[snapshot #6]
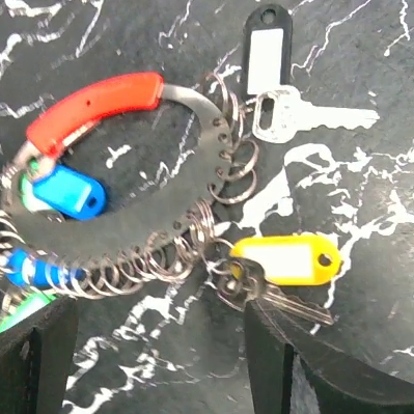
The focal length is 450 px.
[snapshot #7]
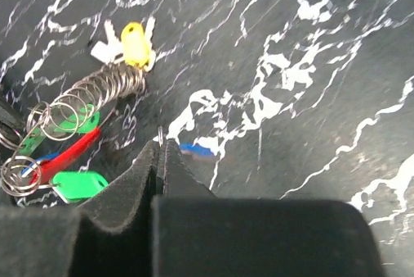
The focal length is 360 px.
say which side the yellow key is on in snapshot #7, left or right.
Left.
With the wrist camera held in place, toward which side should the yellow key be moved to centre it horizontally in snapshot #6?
Left.
